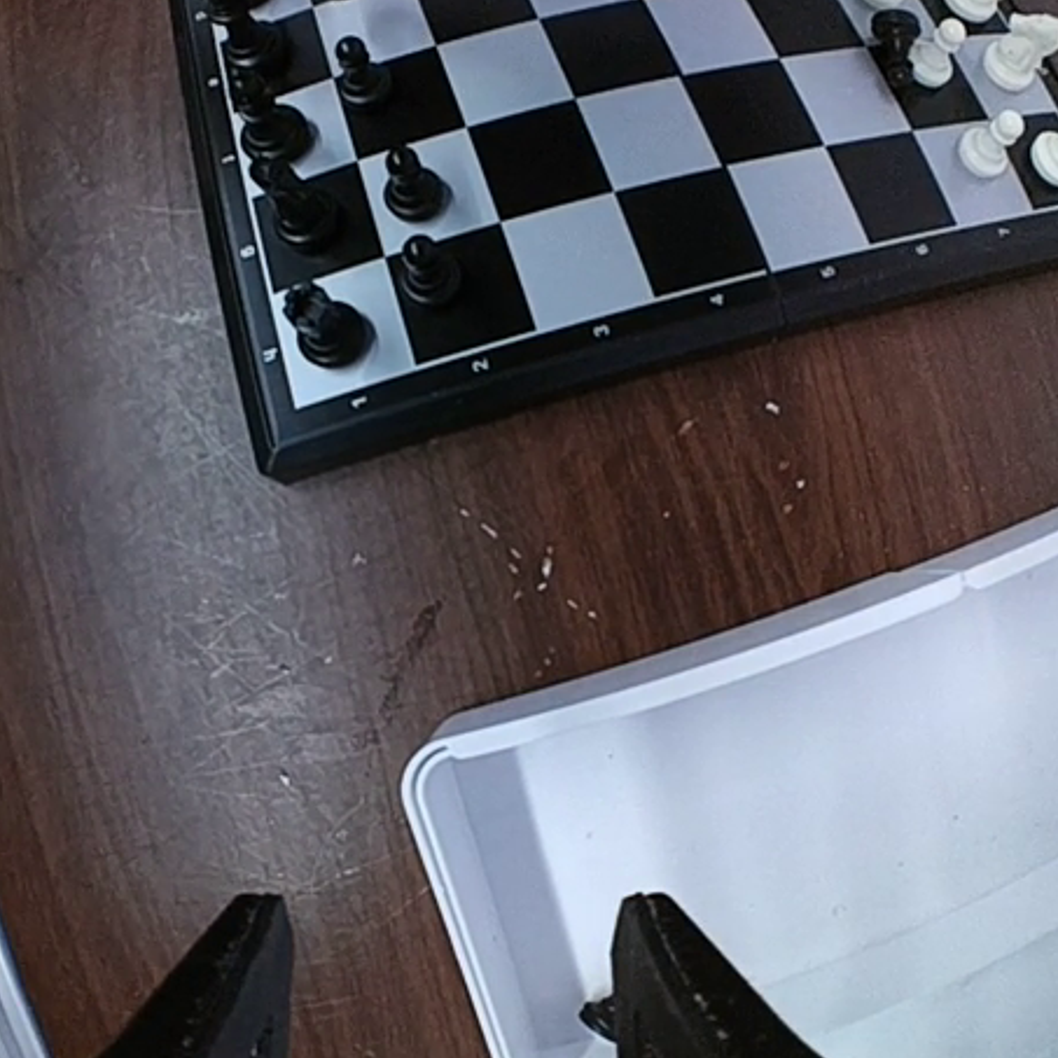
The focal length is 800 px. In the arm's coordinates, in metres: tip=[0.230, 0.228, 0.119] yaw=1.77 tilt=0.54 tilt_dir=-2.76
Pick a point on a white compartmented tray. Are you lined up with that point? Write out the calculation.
White compartmented tray: at (898, 788)
Spot straight below the gripper: (496, 774)
Offset right in the image ≈ 0.111 m
Offset up in the image ≈ -0.011 m
Image right, in the arm's axes = (cos(yaw), sin(yaw)) = (cos(1.77), sin(1.77)) = (-0.198, 0.980)
Image up, in the arm's axes = (-sin(yaw), cos(yaw)) = (-0.980, -0.198)
Move = offset right × image right + offset up × image up = 0.111 × (-0.198, 0.980) + (-0.011) × (-0.980, -0.198) = (-0.011, 0.111) m
Target = tip + move = (0.230, 0.228) + (-0.011, 0.111) = (0.219, 0.339) m
Length of the move = √((-0.011)² + 0.111²) = 0.112 m
Lined up (within 0.02 m)? 0.112 ≥ 0.02, so no
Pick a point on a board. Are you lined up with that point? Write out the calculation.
Board: at (685, 164)
Spot straight below the gripper: (496, 774)
Offset right in the image ≈ 0.057 m
Offset up in the image ≈ 0.159 m
Image right, in the arm's axes = (cos(yaw), sin(yaw)) = (cos(1.77), sin(1.77)) = (-0.198, 0.980)
Image up, in the arm's axes = (-sin(yaw), cos(yaw)) = (-0.980, -0.198)
Move = offset right × image right + offset up × image up = 0.057 × (-0.198, 0.980) + 0.159 × (-0.980, -0.198) = (-0.167, 0.024) m
Target = tip + move = (0.230, 0.228) + (-0.167, 0.024) = (0.063, 0.252) m
Length of the move = √((-0.167)² + 0.024²) = 0.169 m
Lined up (within 0.02 m)? 0.169 ≥ 0.02, so no
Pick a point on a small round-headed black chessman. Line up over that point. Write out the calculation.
Small round-headed black chessman: at (330, 328)
Spot straight below the gripper: (496, 774)
Offset right in the image ≈ -0.036 m
Offset up in the image ≈ 0.110 m
Image right, in the arm's axes = (cos(yaw), sin(yaw)) = (cos(1.77), sin(1.77)) = (-0.198, 0.980)
Image up, in the arm's axes = (-sin(yaw), cos(yaw)) = (-0.980, -0.198)
Move = offset right × image right + offset up × image up = -0.036 × (-0.198, 0.980) + 0.110 × (-0.980, -0.198) = (-0.101, -0.057) m
Target = tip + move = (0.230, 0.228) + (-0.101, -0.057) = (0.129, 0.171) m
Length of the move = √((-0.101)² + (-0.057)²) = 0.116 m
Lined up to begin with (within 0.02 m)? 0.116 ≥ 0.02, so no
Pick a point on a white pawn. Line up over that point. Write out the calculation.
White pawn: at (984, 145)
Spot straight below the gripper: (496, 774)
Offset right in the image ≈ 0.149 m
Offset up in the image ≈ 0.166 m
Image right, in the arm's axes = (cos(yaw), sin(yaw)) = (cos(1.77), sin(1.77)) = (-0.198, 0.980)
Image up, in the arm's axes = (-sin(yaw), cos(yaw)) = (-0.980, -0.198)
Move = offset right × image right + offset up × image up = 0.149 × (-0.198, 0.980) + 0.166 × (-0.980, -0.198) = (-0.192, 0.113) m
Target = tip + move = (0.230, 0.228) + (-0.192, 0.113) = (0.038, 0.341) m
Length of the move = √((-0.192)² + 0.113²) = 0.223 m
Lined up to begin with (within 0.02 m)? 0.223 ≥ 0.02, so no
